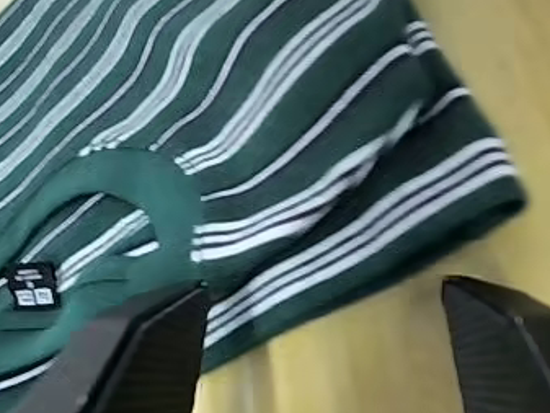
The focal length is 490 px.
Which one is farther, camera-wise: the spot at column 447, row 15 or the spot at column 524, row 315?
the spot at column 447, row 15
When you look at this photo, can you tell me which of the two, the spot at column 258, row 248 or the spot at column 426, row 337, is positioned farther away from the camera that took it?
the spot at column 258, row 248
Tell me the distance from the viewpoint to the spot at column 534, row 307.
71 mm
How far is the spot at column 28, row 322 from me, looking through this camera?
176 mm
Looking at this photo, what's the depth of the spot at column 13, row 276?
185 mm
Now find how far the spot at column 534, row 307 is from the spot at column 426, row 337.
37 mm
Find the real distance, not the image one, between the spot at column 524, row 315 and the spot at column 447, row 15.
86 mm
